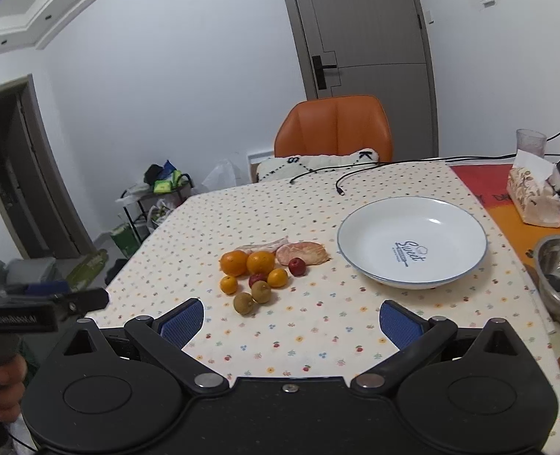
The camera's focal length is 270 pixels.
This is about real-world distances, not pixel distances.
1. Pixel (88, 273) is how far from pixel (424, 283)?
269.0 cm
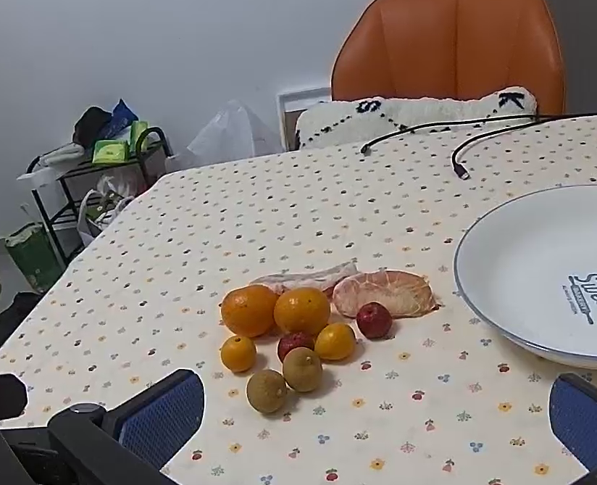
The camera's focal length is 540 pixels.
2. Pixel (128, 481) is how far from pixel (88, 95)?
230.8 cm
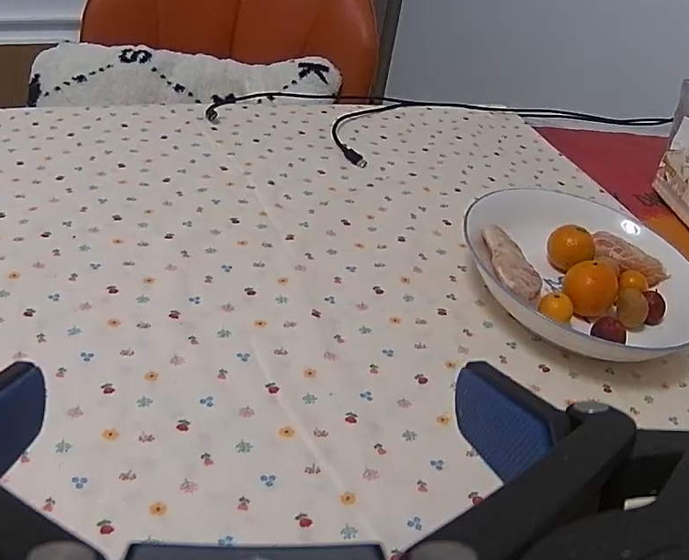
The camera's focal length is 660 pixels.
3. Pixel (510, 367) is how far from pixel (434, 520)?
13.4 cm
